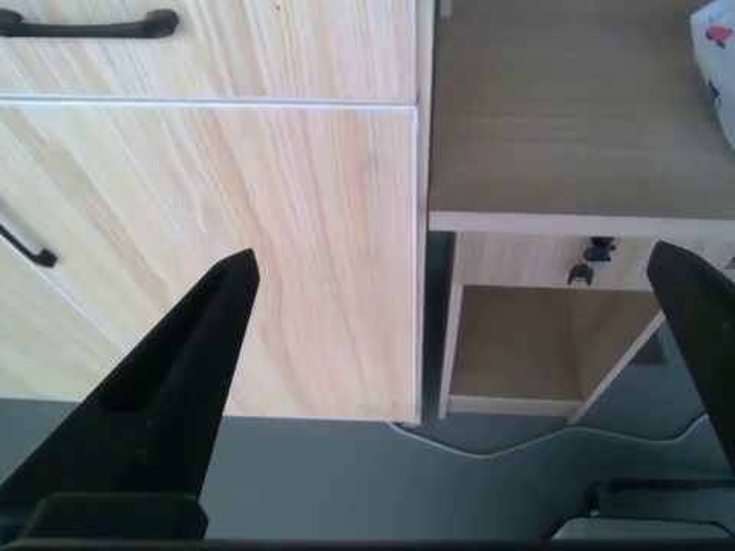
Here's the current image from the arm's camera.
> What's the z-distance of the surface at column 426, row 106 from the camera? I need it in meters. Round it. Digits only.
0.39
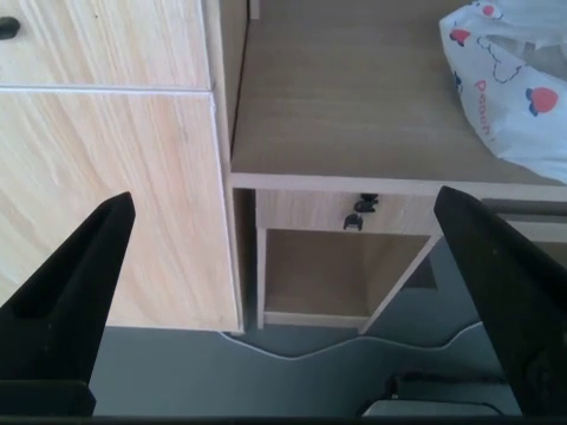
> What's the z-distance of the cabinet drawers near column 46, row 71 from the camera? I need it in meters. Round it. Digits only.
0.35
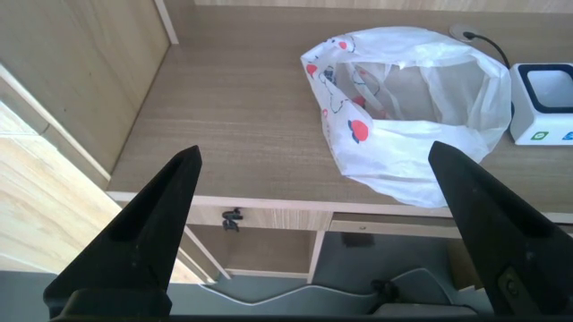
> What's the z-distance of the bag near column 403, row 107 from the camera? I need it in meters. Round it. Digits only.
0.48
